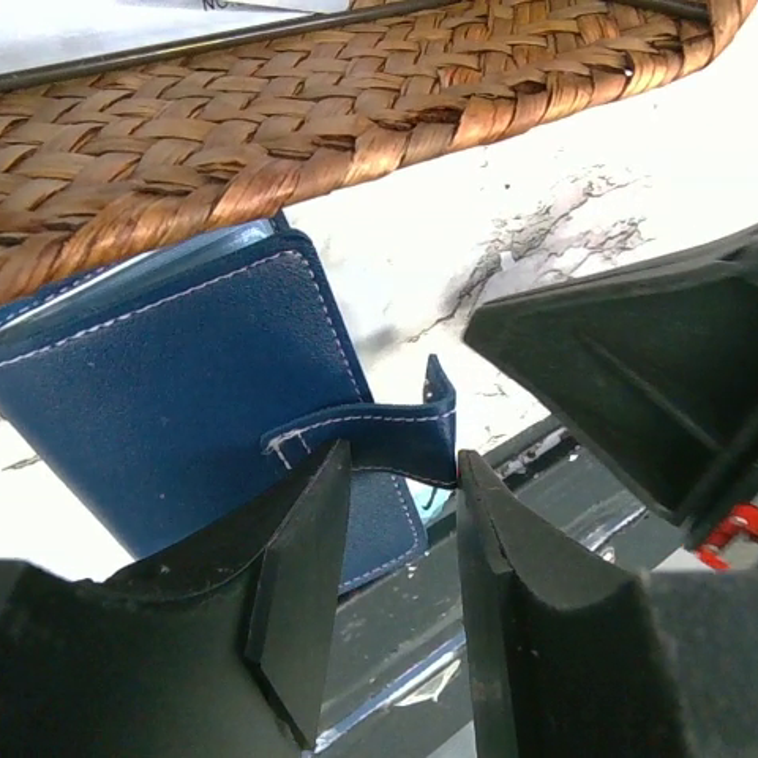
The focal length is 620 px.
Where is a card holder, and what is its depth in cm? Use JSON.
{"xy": [171, 390], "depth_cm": 13.2}
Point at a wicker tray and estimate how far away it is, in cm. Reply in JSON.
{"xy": [45, 182], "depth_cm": 8.5}
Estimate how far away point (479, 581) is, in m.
0.07
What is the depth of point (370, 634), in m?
0.24
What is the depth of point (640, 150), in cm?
22.5
